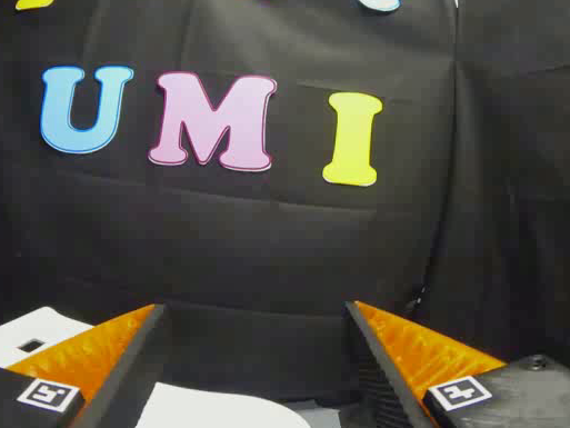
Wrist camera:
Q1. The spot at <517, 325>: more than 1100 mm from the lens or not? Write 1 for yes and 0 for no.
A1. 0

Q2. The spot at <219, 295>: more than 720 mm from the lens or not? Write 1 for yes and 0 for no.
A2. 1

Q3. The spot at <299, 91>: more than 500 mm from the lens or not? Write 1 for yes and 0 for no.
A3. 1

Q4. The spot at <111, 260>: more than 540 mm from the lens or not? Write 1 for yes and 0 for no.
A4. 1

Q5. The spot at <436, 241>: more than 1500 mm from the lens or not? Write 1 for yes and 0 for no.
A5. 0

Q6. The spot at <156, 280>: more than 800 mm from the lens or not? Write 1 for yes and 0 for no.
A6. 1

